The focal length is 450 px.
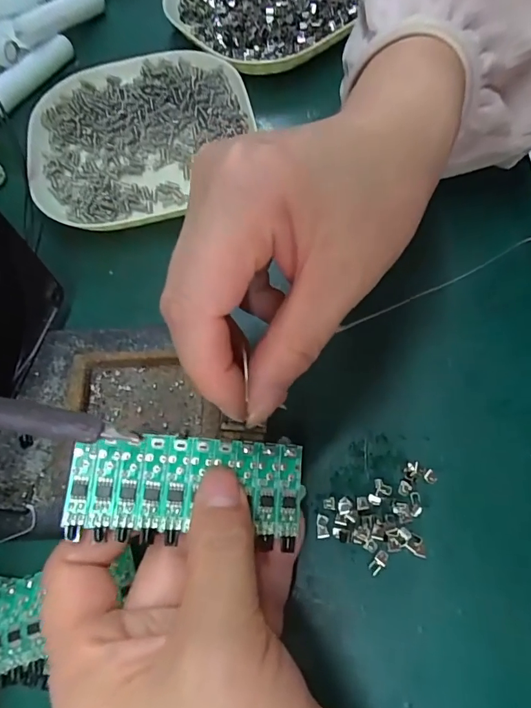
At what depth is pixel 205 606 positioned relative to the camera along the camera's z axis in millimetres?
119

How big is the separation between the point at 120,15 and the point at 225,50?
127mm

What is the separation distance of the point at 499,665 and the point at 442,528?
0.052 metres

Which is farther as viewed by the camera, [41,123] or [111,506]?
[41,123]

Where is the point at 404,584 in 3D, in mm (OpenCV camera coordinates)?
(58, 96, 188)

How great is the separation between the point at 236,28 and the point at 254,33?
1.5 cm

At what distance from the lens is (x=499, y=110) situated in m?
0.208

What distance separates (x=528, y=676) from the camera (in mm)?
175

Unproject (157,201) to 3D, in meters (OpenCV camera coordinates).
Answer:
(-0.067, -0.095, 0.282)

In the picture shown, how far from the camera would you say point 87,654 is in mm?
125

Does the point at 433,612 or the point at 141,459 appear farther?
the point at 433,612

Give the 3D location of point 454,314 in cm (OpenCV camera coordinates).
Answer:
(9.8, -2.1, 23.4)

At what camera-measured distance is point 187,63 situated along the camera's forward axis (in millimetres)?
315

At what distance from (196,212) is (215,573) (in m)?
0.102

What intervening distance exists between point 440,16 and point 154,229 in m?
0.177

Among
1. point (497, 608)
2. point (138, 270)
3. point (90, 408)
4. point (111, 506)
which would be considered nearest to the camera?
point (111, 506)

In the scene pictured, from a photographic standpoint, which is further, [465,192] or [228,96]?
[228,96]

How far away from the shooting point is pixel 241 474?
0.163 m

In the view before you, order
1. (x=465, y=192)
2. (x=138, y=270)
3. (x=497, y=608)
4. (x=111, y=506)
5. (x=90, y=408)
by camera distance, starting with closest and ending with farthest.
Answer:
(x=111, y=506), (x=497, y=608), (x=90, y=408), (x=465, y=192), (x=138, y=270)

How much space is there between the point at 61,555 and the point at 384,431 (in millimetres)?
143

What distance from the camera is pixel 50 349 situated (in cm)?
23.6

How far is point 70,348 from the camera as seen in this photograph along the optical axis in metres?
0.235

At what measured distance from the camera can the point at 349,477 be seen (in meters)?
0.209
